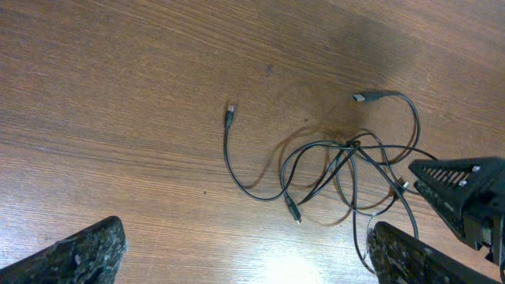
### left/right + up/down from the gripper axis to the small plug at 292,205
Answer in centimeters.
right 5.5 centimeters / down 16.6 centimeters

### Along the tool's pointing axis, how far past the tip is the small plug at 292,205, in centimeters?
21.4 centimeters

